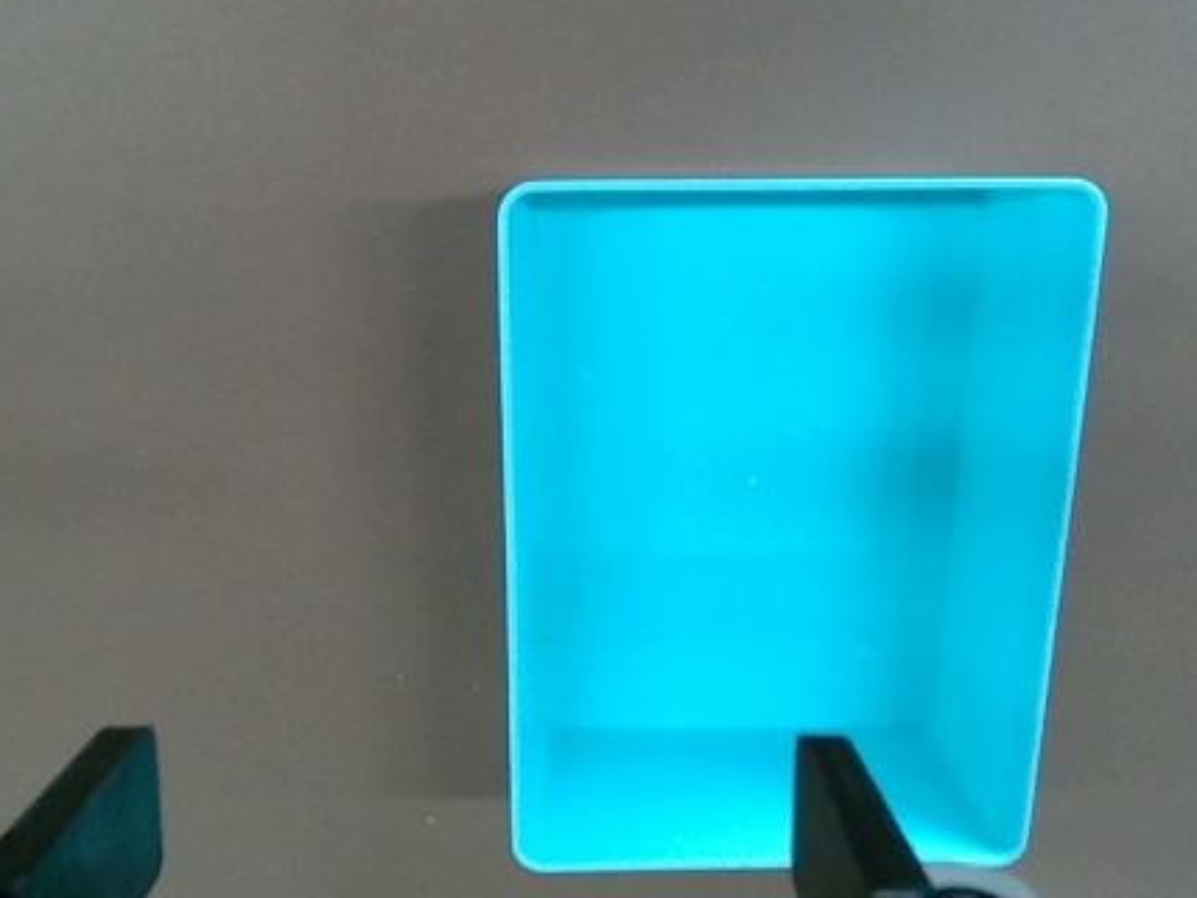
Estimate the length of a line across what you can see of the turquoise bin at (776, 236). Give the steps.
Physical size ≈ 26.4 cm
Opposite edges: (507, 525), (1069, 525)
Apparent size = 1069 - 507 = 562 px
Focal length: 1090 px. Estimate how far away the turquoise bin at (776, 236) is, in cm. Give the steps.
Distance = focal length × physical size / apparent size = 1090 × 26.4 / 562 = 51.2 cm
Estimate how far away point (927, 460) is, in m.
0.554
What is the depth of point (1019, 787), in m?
0.496
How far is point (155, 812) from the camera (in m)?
0.154
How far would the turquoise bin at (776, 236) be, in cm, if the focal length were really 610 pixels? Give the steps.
Distance = focal length × physical size / apparent size = 610 × 26.4 / 562 = 28.7 cm
